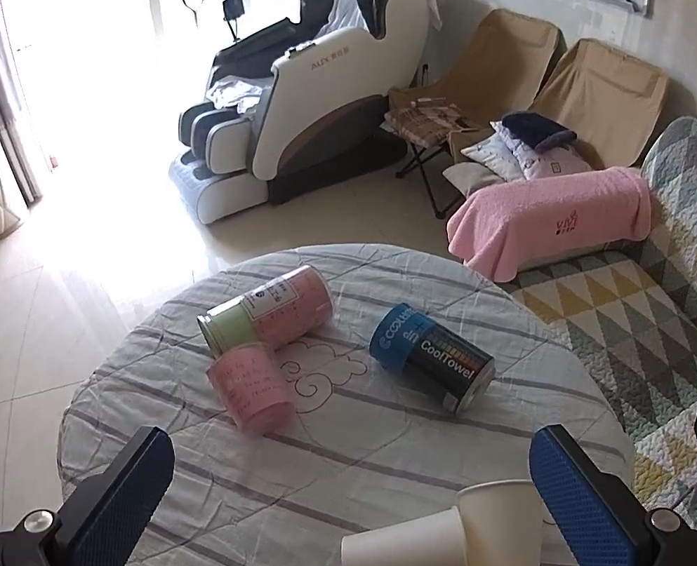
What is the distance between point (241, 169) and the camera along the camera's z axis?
1798 millimetres

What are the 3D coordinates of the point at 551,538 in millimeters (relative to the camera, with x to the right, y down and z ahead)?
(175, 217, 294)

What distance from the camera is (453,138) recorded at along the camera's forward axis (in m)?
1.52

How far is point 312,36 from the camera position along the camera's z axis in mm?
2070

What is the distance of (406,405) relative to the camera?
0.41 m

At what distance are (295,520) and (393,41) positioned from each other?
1.96 m

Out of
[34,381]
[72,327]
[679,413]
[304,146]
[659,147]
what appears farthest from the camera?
[304,146]

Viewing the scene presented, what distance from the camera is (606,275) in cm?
104.4

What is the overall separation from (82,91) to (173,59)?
2.403 feet

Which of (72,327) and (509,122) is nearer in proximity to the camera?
(509,122)

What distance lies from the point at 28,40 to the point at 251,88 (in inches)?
73.49

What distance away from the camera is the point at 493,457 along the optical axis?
14.16 inches

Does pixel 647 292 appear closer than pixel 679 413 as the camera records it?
No

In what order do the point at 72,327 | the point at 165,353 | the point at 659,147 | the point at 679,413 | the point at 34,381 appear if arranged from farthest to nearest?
the point at 72,327
the point at 34,381
the point at 659,147
the point at 679,413
the point at 165,353

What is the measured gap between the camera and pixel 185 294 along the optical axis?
0.53m

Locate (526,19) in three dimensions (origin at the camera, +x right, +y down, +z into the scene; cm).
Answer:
(78.8, -118.8, 155.8)

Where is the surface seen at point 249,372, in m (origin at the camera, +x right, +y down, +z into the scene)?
(-0.088, 0.079, 0.373)

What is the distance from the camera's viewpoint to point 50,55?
213.0cm

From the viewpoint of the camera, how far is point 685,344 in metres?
0.87

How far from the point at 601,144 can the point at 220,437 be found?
4.954 ft

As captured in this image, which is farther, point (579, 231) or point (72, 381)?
point (72, 381)

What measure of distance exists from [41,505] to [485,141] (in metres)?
1.94

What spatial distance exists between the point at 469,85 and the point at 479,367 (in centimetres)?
189.5
